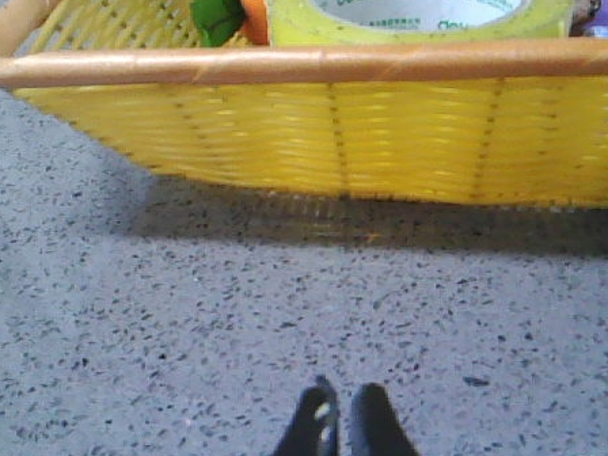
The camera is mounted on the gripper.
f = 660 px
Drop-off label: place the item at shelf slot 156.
> What is the distance between the camera and the point at x=319, y=158? (in centimetres)
roughly 21.6 cm
> I'd like the distance from the camera to the yellow basket seen at x=342, y=120. (in centimetres)
roughly 19.6 cm
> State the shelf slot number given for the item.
The item should go to shelf slot 156.
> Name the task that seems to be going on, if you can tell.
Possibly reaching toward a container of items
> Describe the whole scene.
A yellow woven basket with a tan rim sits on a speckled grey surface, holding a roll of tape and other items that are only partly in view. The dark tips of a gripper show at the bottom edge, with nothing visible between them.
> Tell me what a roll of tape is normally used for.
It is normally used for sticking things together or sealing packages.
> How far into the scene is the point at x=31, y=259, counting from the camera? (in centimetres)
roughly 22.8 cm
> I'd like the distance from the camera to the point at x=527, y=327. (in centimetres)
roughly 18.5 cm
